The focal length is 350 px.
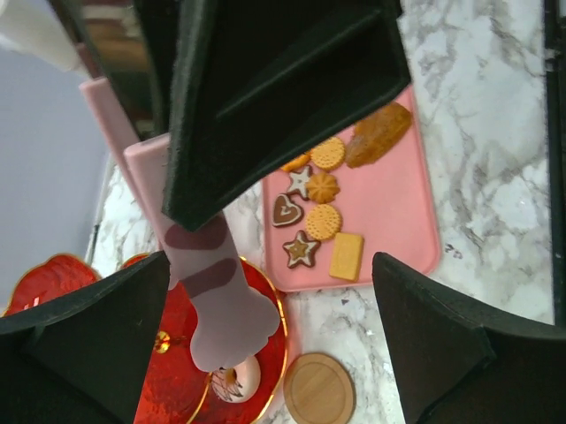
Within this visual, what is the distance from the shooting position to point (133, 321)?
11.4 cm

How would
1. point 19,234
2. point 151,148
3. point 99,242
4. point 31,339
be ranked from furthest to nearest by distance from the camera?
1. point 99,242
2. point 19,234
3. point 151,148
4. point 31,339

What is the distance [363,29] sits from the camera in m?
0.090

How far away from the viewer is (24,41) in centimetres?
29.2

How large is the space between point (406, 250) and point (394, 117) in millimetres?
163

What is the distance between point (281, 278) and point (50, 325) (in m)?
0.398

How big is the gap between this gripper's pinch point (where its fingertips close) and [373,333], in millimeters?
300

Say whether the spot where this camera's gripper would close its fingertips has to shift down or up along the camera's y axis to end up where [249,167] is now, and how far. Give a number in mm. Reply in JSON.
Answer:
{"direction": "up", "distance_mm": 34}

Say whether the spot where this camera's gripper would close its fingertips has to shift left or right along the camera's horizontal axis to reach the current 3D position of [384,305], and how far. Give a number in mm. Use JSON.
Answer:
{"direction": "right", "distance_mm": 45}

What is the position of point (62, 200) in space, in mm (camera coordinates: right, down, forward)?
(-415, -29, 637)

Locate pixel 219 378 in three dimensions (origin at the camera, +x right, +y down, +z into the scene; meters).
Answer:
(-0.084, 0.206, 0.437)

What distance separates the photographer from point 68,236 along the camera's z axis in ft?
2.126

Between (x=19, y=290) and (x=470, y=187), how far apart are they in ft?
1.547

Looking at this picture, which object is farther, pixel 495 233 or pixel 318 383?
pixel 318 383

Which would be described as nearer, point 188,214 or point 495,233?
point 188,214

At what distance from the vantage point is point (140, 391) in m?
0.120

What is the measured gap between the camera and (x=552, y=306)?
335 mm

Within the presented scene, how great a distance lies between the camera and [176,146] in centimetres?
9.3

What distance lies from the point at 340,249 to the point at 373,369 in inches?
5.63

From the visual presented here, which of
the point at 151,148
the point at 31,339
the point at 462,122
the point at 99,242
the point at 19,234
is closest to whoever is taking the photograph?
the point at 31,339

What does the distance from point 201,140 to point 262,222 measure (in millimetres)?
410

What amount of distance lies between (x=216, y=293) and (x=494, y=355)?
0.096 m

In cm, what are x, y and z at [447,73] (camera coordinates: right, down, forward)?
(20.2, -17.9, 43.2)

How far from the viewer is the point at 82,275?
0.296m

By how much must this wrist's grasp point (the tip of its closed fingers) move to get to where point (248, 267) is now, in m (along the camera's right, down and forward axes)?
(-0.044, 0.049, 0.317)

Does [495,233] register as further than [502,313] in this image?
Yes

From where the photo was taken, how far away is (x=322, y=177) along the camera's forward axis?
0.455 meters
